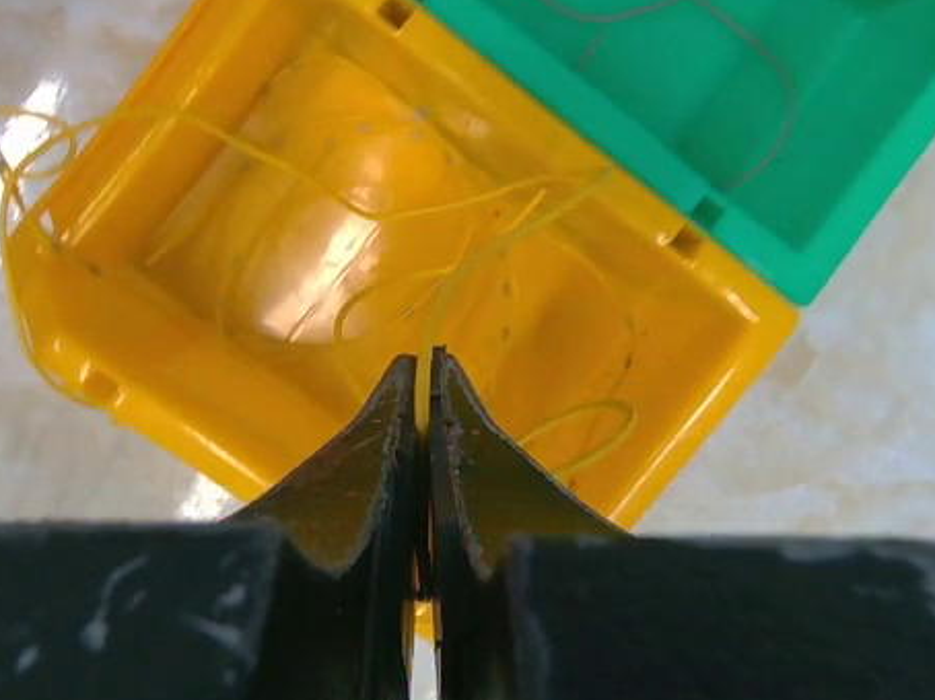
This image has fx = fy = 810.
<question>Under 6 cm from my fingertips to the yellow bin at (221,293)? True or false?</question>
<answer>False</answer>
